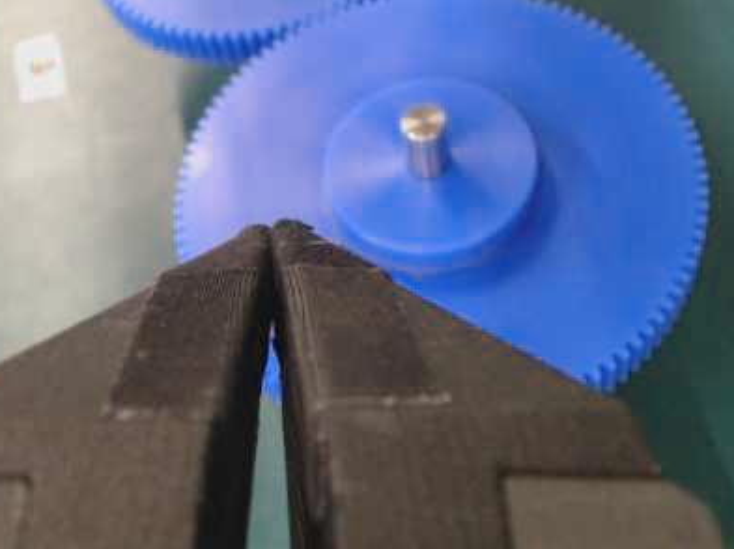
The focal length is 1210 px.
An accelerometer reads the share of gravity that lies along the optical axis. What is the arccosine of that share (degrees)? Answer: 31
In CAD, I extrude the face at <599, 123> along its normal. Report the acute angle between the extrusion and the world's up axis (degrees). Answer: 3
